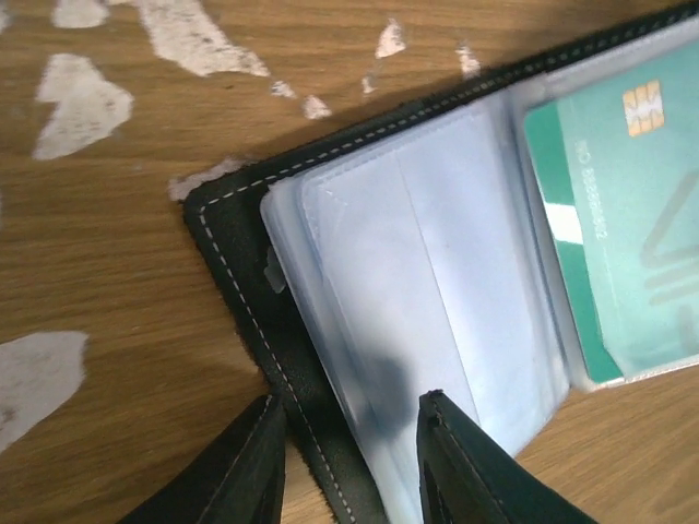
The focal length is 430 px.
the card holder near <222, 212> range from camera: 8.3 cm
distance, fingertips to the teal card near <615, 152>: 9.0 cm
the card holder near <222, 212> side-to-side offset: left by 2.5 cm
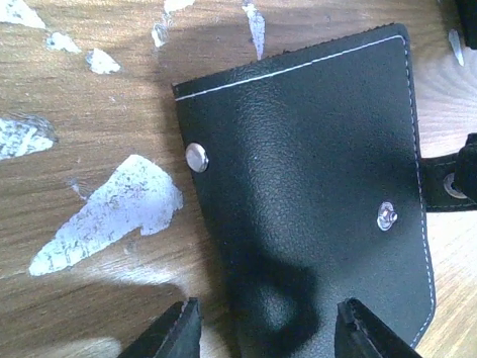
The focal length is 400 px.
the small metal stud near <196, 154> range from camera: 8.5 cm
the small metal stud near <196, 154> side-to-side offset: left by 1.5 cm
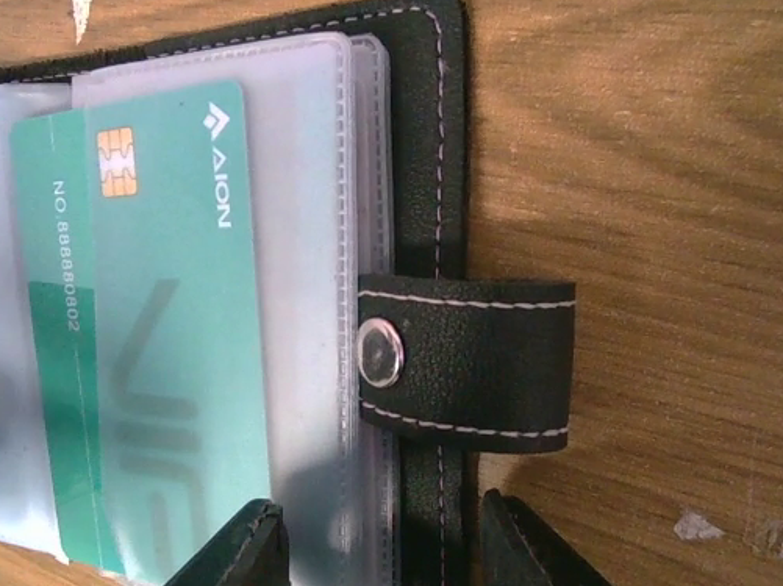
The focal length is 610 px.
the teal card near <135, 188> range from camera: 9.9 cm
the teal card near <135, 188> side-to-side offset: left by 4.1 cm
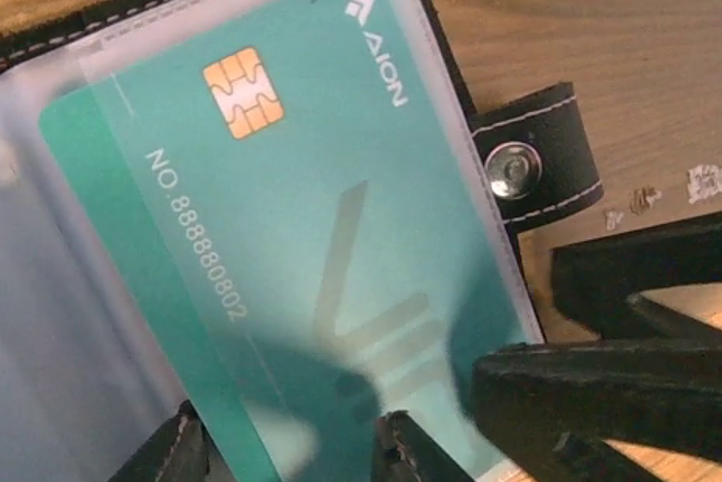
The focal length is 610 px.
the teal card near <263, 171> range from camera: 8.9 cm
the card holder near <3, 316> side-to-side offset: left by 4.1 cm
